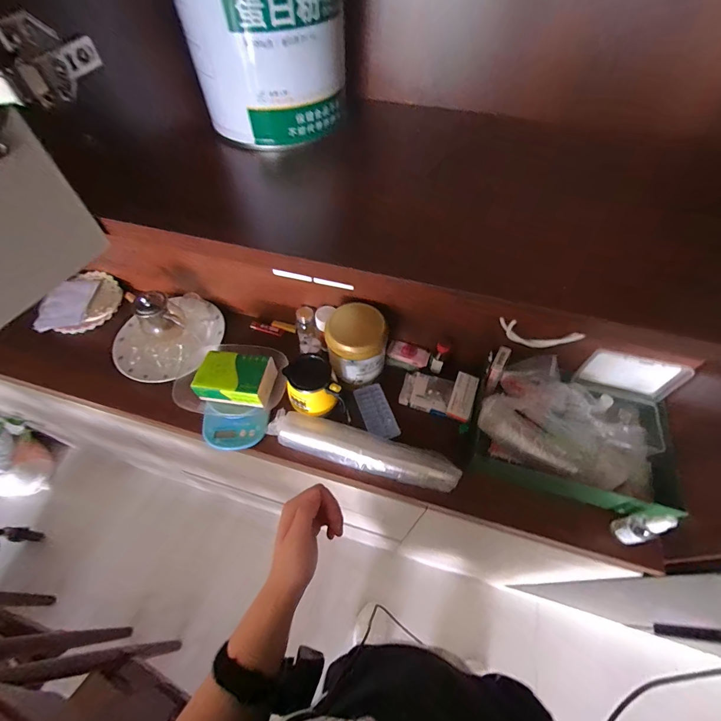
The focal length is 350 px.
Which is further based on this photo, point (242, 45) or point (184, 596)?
point (184, 596)

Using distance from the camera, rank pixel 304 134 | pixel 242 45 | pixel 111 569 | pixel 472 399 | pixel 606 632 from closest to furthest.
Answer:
pixel 242 45 → pixel 304 134 → pixel 472 399 → pixel 606 632 → pixel 111 569

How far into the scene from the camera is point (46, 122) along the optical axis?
25.0cm

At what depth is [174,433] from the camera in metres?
1.29

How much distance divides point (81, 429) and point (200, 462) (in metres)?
0.47

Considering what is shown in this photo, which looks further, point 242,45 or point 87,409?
point 87,409

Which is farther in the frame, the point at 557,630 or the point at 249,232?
the point at 557,630

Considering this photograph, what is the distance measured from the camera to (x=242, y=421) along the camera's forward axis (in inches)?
29.04

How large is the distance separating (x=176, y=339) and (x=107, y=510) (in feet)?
3.44

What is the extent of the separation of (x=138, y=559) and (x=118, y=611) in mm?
179

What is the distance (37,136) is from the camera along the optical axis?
0.805ft

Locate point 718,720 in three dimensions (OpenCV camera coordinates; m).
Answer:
(1.192, 1.198, 1.162)

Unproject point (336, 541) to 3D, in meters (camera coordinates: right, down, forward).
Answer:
(-0.085, 0.644, 1.240)

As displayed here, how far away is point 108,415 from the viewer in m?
1.35

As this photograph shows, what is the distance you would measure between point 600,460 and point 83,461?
5.898 ft

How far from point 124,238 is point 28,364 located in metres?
0.50

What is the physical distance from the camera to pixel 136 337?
796 millimetres

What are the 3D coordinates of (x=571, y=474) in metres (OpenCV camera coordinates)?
(0.388, 0.210, 0.642)

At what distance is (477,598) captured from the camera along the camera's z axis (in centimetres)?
125.7

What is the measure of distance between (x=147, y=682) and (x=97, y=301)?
0.98 meters

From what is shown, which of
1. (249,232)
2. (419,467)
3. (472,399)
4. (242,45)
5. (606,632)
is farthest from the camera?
(606,632)

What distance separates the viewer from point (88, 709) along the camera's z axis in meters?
0.82

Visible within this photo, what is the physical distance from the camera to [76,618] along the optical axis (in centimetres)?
124.4
